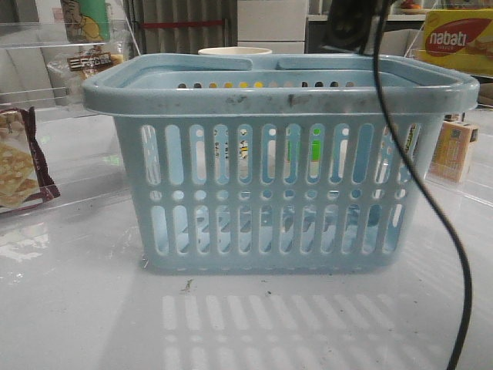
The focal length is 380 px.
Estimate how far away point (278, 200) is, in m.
0.327
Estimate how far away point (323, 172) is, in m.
0.314
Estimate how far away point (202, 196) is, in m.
0.327
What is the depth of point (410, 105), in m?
0.271
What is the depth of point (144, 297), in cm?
34.1
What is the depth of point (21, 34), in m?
0.551
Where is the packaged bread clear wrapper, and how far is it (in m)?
(68, 65), 0.546 m
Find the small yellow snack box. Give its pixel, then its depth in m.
(450, 154), 0.539 m
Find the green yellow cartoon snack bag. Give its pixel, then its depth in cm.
(85, 21), 58.5 cm
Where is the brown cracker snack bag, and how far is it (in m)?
(25, 182), 0.472 m
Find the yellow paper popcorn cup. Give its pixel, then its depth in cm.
(216, 52), 66.7 cm
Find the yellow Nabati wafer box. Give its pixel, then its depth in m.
(462, 39), 0.584 m
